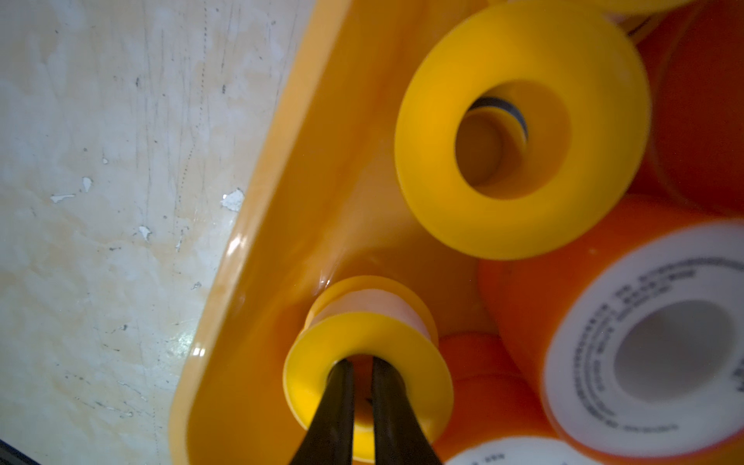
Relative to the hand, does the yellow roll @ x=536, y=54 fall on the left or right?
Going by the photo, right.
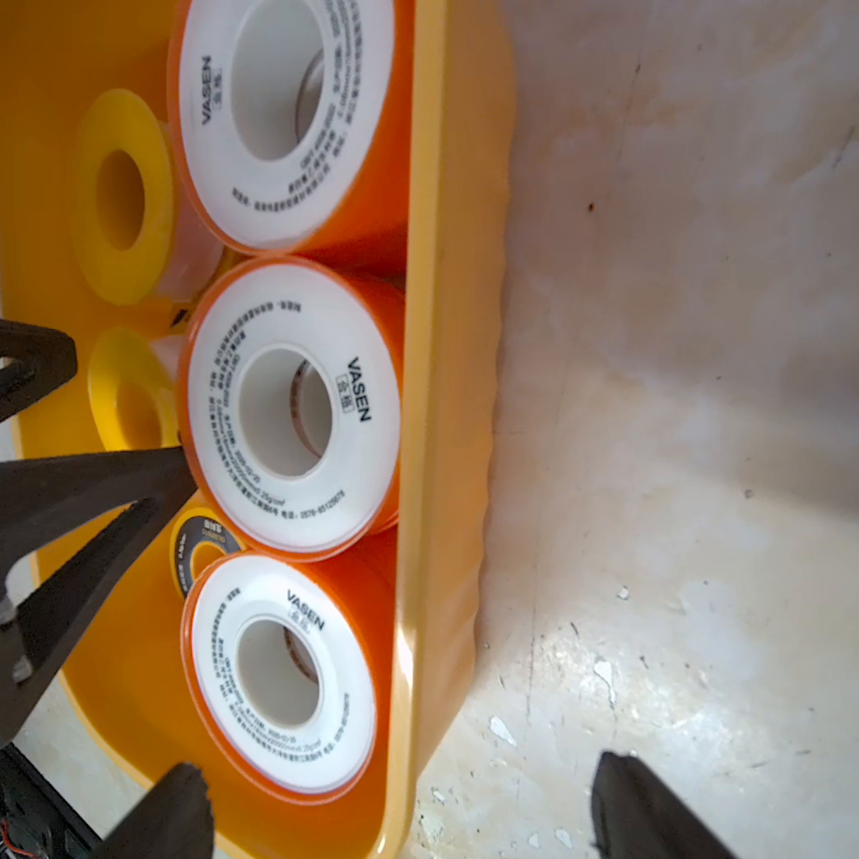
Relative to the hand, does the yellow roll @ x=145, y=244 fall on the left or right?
Going by the photo, left.
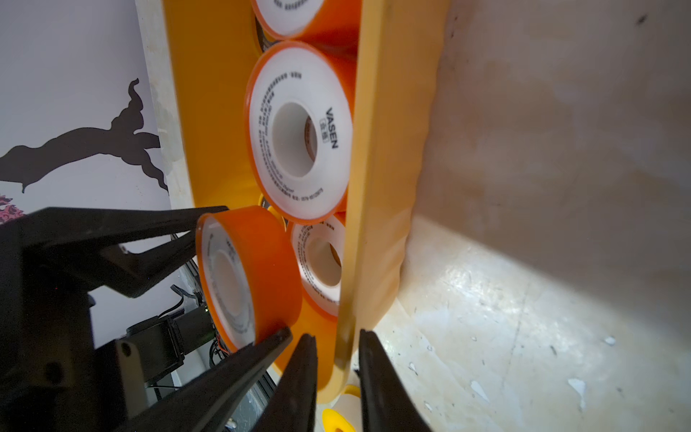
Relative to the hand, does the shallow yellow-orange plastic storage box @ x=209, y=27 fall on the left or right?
Going by the photo, left.
